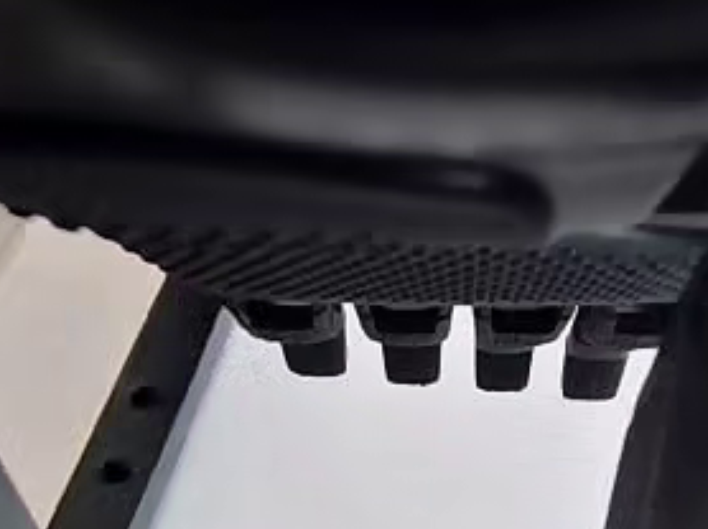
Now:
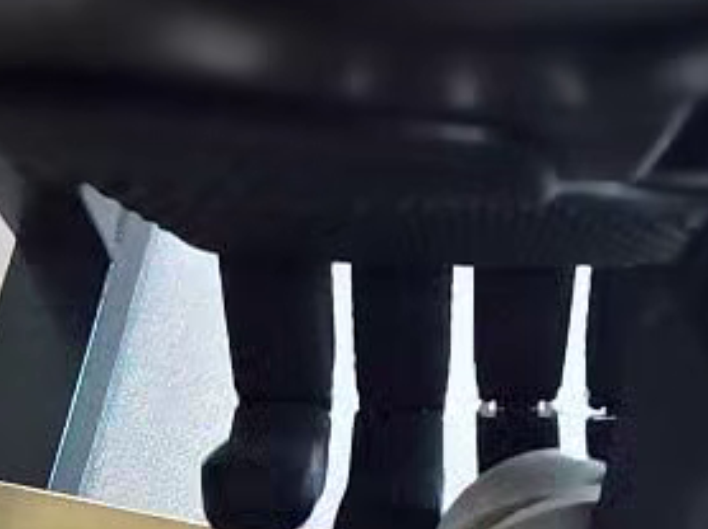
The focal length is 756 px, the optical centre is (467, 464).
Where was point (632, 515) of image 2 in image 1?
on the gripper
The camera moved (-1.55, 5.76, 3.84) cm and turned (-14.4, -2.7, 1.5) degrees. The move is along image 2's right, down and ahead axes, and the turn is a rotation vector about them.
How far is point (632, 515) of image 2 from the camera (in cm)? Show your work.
Match in image 1: it moves with the camera, so can't triangulate
Estimated depth ≈ 6.5 cm
